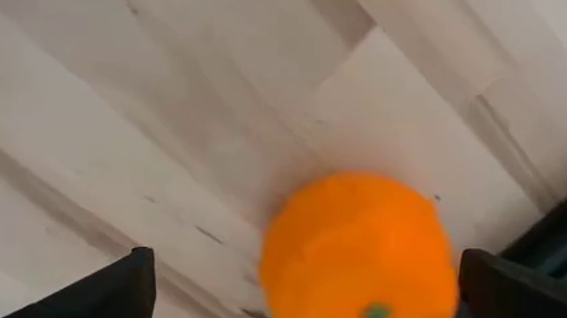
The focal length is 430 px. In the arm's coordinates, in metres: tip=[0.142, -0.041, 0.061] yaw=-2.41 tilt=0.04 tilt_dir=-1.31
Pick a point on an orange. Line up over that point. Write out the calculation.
Orange: pixel (358, 275)
Going straight down, the gripper lands at: (297, 180)
Offset right in the image ≈ 0.018 m
Offset up in the image ≈ -0.017 m
Image right, in the arm's axes = (cos(yaw), sin(yaw)) = (cos(-2.41), sin(-2.41)) = (-0.744, -0.668)
Image up, in the arm's axes = (-sin(yaw), cos(yaw)) = (0.668, -0.744)
Move = offset right * image right + offset up * image up = 0.018 * (-0.744, -0.668) + (-0.017) * (0.668, -0.744) = (-0.025, 0.001) m
New position = tip + move = (0.142, -0.041) + (-0.025, 0.001) = (0.117, -0.040) m
Distance to move = sqrt((-0.025)^2 + 0.001^2) = 0.025 m
Already lined up (within 0.02 m)? 0.025 >= 0.02, so no
